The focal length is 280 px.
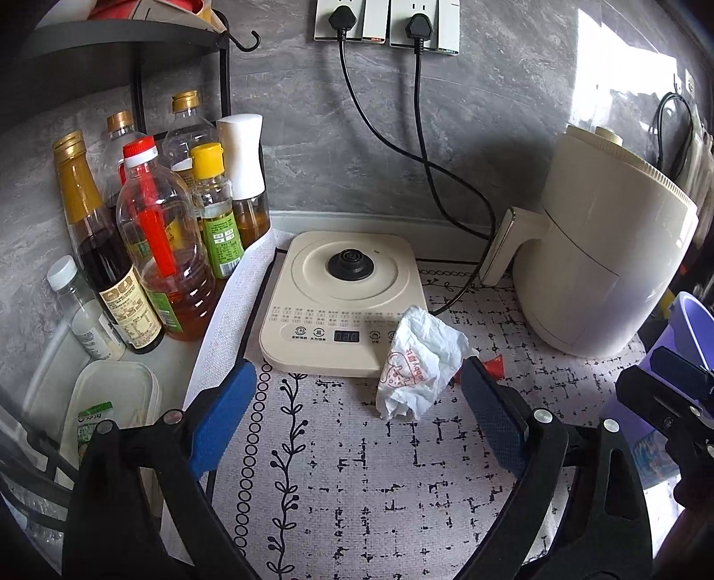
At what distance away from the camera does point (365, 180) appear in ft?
1.190

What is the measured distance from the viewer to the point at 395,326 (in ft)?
0.886

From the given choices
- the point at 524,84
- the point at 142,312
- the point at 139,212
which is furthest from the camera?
the point at 524,84

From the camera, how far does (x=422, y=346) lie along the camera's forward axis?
240mm

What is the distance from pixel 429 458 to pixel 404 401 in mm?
58

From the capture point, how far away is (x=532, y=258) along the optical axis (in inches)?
11.98

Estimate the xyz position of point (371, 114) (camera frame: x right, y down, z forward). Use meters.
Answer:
(0.020, -0.219, 0.301)

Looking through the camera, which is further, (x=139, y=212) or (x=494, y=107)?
(x=494, y=107)

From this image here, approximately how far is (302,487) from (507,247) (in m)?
0.330

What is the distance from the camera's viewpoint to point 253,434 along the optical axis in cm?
20.1

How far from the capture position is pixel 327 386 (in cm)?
24.6

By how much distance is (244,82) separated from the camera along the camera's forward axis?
26.3cm

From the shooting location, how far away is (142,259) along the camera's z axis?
19.7 cm

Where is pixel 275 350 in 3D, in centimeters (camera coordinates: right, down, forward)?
(-7.4, 5.9, 23.9)

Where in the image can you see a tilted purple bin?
[693, 321]

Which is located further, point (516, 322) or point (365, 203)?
point (365, 203)

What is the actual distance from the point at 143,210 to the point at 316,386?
221 millimetres

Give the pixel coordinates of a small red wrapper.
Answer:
(491, 368)

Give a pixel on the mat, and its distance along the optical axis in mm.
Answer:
(357, 468), 188 mm

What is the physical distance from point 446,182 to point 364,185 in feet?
0.388
